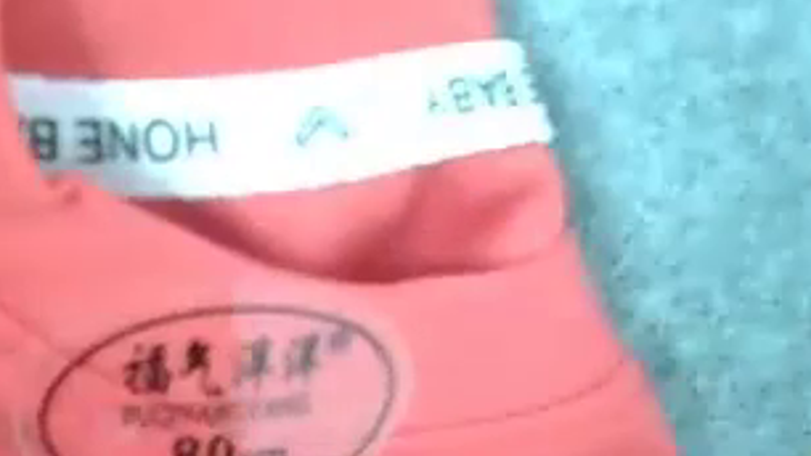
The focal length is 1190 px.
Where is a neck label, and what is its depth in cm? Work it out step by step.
Pixel: (279, 117)
Endpoints: (278, 71), (287, 193)
Apparent size = sqrt((287 - 278)^2 + (193 - 71)^2) = 122 px
Real size: about 1.2 cm
Distance from the camera = focal length * real size / apparent size = 1190 * 1.2 / 122 = 11.7 cm
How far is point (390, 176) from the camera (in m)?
0.12
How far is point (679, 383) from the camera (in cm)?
14.3
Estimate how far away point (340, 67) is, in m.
0.12
